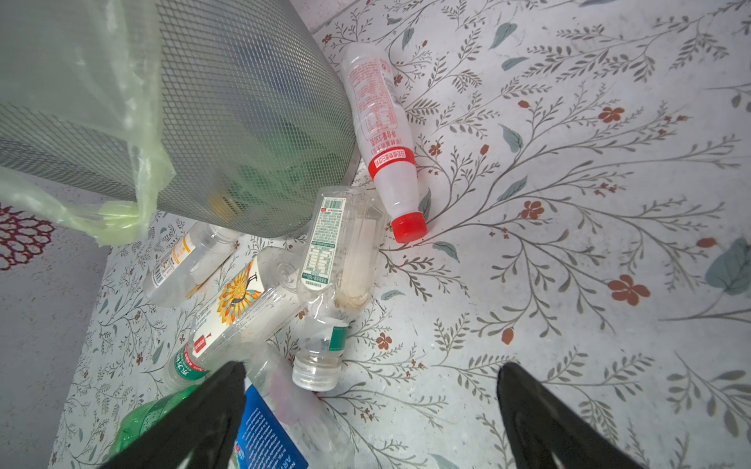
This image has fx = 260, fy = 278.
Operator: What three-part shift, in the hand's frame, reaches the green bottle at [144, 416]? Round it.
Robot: Go 24 centimetres left, 20 centimetres down and 11 centimetres forward.
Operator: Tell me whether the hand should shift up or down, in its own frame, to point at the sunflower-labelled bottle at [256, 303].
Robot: In the end effector's frame, pointing straight at the sunflower-labelled bottle at [256, 303] requires the gripper to move down.
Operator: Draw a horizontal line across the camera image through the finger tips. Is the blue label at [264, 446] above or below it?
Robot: The blue label at [264, 446] appears below the finger tips in the camera image.
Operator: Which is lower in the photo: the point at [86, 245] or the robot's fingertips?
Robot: The robot's fingertips are lower in the photo.
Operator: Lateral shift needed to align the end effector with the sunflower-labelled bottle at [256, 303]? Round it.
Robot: About 10 centimetres left.
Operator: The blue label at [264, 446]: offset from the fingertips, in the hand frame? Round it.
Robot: 8 centimetres left, 13 centimetres down and 4 centimetres forward to get there.
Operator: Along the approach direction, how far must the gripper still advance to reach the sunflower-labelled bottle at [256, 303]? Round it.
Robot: It's 12 centimetres.
